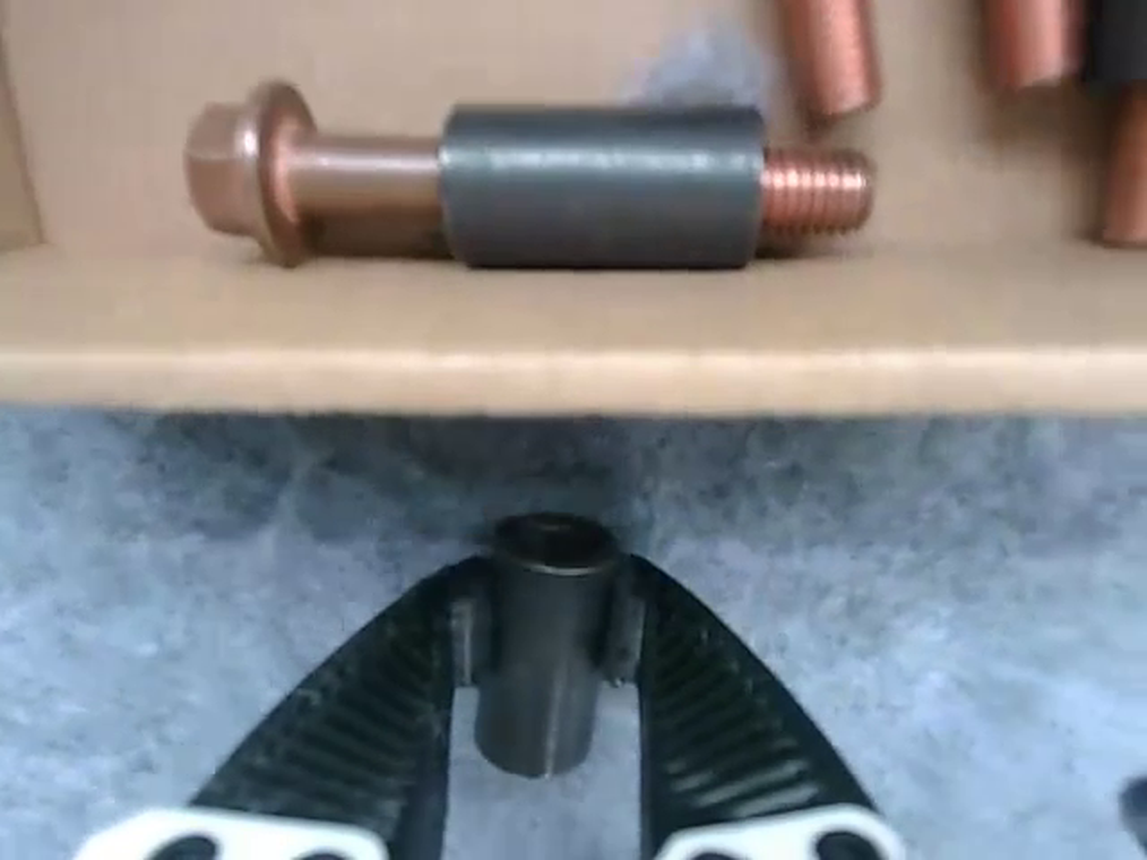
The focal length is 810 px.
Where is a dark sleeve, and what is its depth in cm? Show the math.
Location: (538, 690)
Endpoints: (531, 777), (557, 514)
Apparent size = sqrt((557 - 531)**2 + (777 - 514)**2) = 264 px
True size ~ 3.7 cm
Depth = focal length * true size / apparent size = 810 * 3.7 / 264 = 11.4 cm
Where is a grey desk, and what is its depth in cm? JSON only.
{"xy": [1004, 576], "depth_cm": 11.6}
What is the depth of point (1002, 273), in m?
0.081
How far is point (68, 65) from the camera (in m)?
0.098
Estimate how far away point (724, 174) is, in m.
0.081
